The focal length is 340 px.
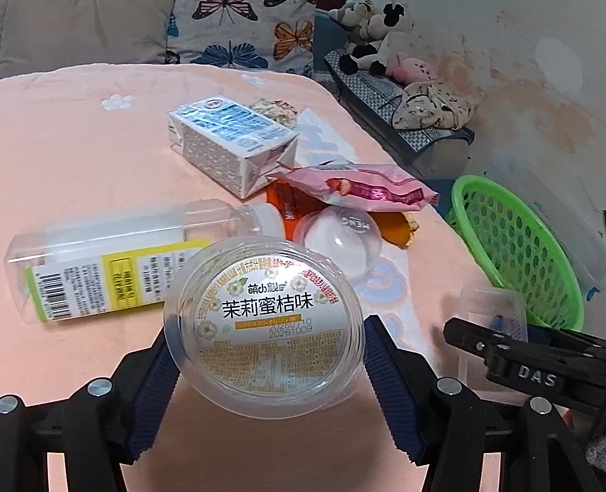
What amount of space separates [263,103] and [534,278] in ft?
1.613

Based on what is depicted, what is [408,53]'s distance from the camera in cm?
115.0

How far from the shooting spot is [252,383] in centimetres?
10.4

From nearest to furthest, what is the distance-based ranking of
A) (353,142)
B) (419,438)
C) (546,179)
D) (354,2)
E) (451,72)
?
(419,438) → (353,142) → (546,179) → (451,72) → (354,2)

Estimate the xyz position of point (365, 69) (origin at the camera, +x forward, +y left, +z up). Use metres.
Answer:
(1.208, -0.263, 0.700)

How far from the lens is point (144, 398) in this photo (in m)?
0.073

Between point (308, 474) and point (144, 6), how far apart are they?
1.172 m

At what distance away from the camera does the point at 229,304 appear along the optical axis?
0.109 meters

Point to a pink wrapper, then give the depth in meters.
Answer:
[360, 187], 0.233 meters

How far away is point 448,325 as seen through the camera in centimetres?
21.7

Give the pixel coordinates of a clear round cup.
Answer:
(266, 329)

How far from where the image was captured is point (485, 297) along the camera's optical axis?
0.259m

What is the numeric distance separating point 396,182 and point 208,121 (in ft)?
0.547

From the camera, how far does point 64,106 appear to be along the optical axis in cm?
30.4

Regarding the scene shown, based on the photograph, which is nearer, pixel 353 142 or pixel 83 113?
pixel 83 113

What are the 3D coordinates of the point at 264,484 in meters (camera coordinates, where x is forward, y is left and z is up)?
(0.140, 0.016, -0.122)

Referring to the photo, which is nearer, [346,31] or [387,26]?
[387,26]

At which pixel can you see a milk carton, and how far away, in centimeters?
(233, 142), 25.2 centimeters

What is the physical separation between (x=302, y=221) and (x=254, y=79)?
13.47 inches

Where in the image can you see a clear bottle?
(107, 268)

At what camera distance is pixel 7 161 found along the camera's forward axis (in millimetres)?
222

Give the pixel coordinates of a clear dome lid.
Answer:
(341, 241)
